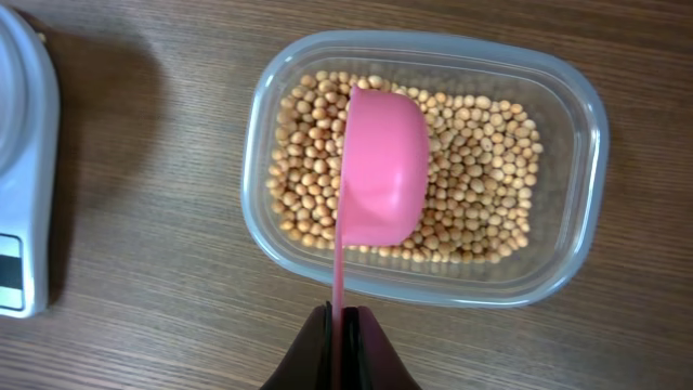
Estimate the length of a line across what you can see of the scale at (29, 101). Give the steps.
Real size ~ 19.8 cm
Opposite edges: (29, 26), (29, 315)
Apparent size = 315 - 26 = 289 px
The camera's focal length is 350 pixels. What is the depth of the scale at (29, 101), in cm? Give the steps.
Depth = focal length * real size / apparent size = 350 * 19.8 / 289 = 24.0 cm
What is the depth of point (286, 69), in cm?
16.2
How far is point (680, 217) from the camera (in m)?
0.215
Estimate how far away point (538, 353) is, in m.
0.226
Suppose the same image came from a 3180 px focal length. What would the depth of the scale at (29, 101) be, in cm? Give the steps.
Depth = focal length * real size / apparent size = 3180 * 19.8 / 289 = 217.9 cm
